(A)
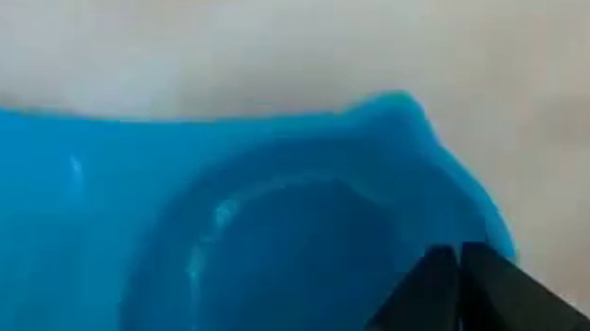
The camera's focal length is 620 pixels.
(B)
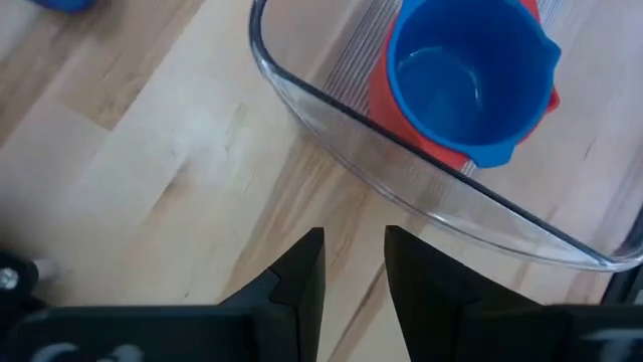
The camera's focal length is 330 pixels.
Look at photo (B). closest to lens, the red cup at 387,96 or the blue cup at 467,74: the red cup
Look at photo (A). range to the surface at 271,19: 5.0 inches
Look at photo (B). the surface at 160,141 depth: 7.5 inches
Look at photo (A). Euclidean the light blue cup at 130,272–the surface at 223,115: 1.4 inches
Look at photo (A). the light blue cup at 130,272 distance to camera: 4.9 inches
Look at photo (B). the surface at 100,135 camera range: 7.3 inches
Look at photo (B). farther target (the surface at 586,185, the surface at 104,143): the surface at 586,185
